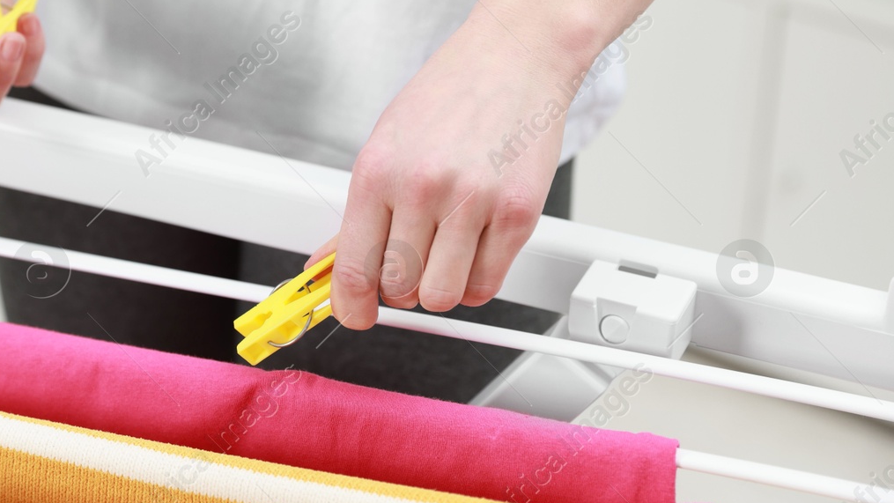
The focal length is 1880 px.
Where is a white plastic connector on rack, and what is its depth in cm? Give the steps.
Location: (632, 309)
Opposite edges: (570, 299), (691, 320)
Apparent span = √((691 - 570)² + (320 - 299)²) = 123 px
Physical span ≈ 5.0 cm
Distance = focal length · physical span / apparent span = 1880 · 5.0 / 123 = 76.4 cm
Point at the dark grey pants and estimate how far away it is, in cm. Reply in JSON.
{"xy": [217, 314], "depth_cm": 107.9}
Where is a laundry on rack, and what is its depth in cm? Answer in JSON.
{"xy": [247, 410], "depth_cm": 74.3}
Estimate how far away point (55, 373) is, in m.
0.765
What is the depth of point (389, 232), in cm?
73.0
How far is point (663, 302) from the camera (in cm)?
75.8
